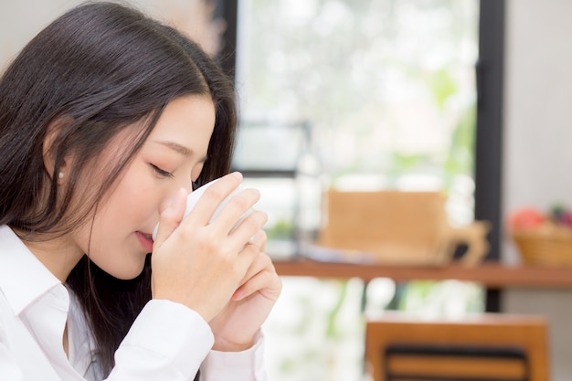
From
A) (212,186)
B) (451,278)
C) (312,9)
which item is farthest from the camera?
(312,9)

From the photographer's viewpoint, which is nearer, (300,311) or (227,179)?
(227,179)

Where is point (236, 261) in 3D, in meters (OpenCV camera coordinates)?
(-0.05, 0.08, 0.90)

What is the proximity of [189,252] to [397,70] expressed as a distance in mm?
2200

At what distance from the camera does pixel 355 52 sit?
2967 mm

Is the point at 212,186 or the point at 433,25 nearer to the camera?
the point at 212,186

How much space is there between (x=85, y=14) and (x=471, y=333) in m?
1.18

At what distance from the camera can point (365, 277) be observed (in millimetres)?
2514

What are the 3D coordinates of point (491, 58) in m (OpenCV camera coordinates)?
(0.72, -0.46, 2.88)

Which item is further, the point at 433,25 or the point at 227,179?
the point at 433,25

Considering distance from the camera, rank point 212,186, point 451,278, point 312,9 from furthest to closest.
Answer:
point 312,9
point 451,278
point 212,186

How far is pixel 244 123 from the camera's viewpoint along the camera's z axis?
2871 mm

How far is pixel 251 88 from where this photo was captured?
301cm

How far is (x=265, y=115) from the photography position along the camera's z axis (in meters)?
2.97

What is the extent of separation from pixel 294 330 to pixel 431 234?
66 cm

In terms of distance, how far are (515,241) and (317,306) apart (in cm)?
73

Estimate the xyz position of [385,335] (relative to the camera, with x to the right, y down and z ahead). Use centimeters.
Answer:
(22, 32, 179)

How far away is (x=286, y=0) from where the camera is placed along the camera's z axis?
3.01m

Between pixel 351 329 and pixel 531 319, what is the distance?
1101 mm

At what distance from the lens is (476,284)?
114 inches

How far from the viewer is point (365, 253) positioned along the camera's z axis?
2592mm

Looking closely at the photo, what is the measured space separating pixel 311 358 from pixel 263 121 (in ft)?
2.81

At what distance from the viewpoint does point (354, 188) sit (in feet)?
8.81
